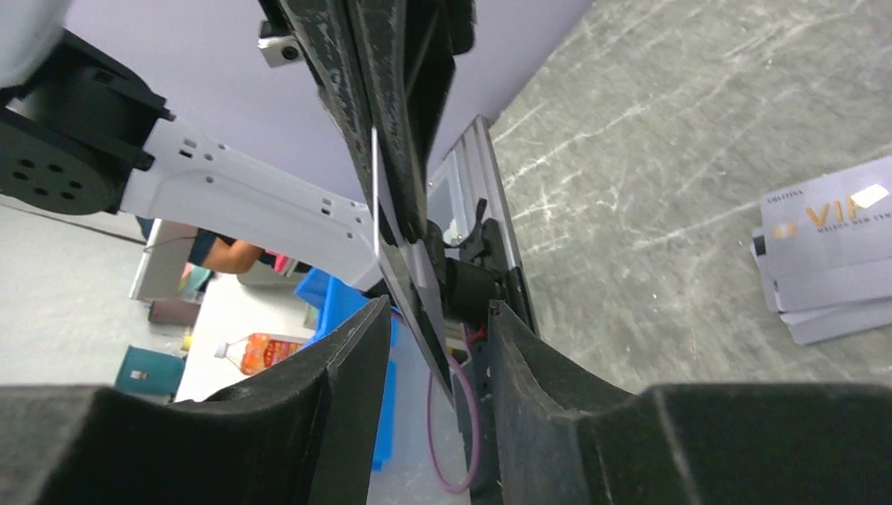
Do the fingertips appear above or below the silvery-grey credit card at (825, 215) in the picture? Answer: Below.
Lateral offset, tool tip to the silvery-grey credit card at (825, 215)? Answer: Right 21.0 cm.
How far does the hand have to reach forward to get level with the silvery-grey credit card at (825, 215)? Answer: 9.4 cm.
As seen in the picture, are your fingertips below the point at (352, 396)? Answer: No.
